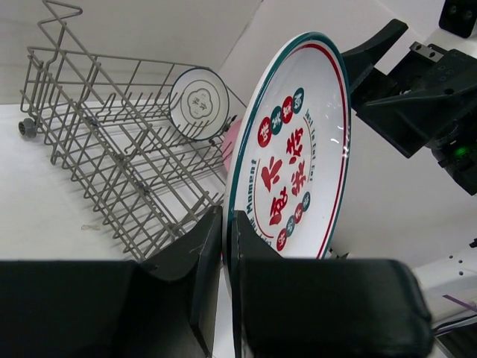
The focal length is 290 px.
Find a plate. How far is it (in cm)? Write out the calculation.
Position in the image: (199, 101)
Endpoints: (198, 68), (198, 139)
Span in pixels = 139 - 68 = 71 px
Real span: about 17.6 cm
Depth = focal length * real span / span in pixels = 290 * 17.6 / 71 = 71.9 cm
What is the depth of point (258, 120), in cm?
14.8
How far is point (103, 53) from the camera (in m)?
0.60
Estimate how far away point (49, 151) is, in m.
0.55
